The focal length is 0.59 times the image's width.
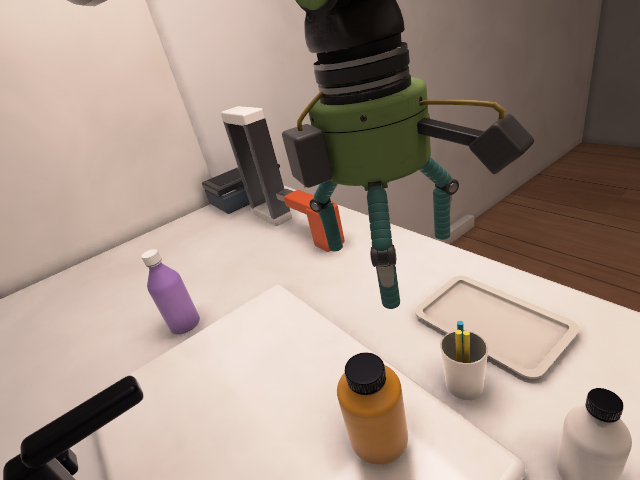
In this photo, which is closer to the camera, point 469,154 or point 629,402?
point 629,402

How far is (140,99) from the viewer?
1.146 metres

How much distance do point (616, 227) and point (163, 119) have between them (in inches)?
96.55

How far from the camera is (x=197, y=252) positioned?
1.065m

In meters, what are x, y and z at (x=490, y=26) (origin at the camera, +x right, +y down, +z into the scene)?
(0.935, -1.171, 2.104)

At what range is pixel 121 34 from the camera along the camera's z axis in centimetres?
107.0

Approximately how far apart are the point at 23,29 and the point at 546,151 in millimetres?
3199

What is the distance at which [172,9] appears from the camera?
1.166 m

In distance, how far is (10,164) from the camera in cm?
100.8

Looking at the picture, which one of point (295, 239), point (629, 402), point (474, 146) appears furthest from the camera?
point (295, 239)

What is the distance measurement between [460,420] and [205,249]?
0.795 meters

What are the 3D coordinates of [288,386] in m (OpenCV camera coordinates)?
(-0.048, 0.222, 0.581)

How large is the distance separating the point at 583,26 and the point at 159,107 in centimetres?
304.1

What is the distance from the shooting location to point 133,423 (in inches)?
22.88

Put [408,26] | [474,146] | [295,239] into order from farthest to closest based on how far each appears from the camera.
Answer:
[408,26] > [295,239] > [474,146]

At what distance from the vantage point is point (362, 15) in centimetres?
23.0

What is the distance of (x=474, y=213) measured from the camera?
8.487 ft

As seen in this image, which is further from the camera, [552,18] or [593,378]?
[552,18]

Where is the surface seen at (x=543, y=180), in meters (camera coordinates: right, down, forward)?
(1.673, -0.445, 2.870)

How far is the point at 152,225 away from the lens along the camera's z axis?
1.277m

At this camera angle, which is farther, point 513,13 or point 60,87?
point 513,13

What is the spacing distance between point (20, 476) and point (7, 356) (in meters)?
0.611

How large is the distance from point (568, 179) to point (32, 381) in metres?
3.229
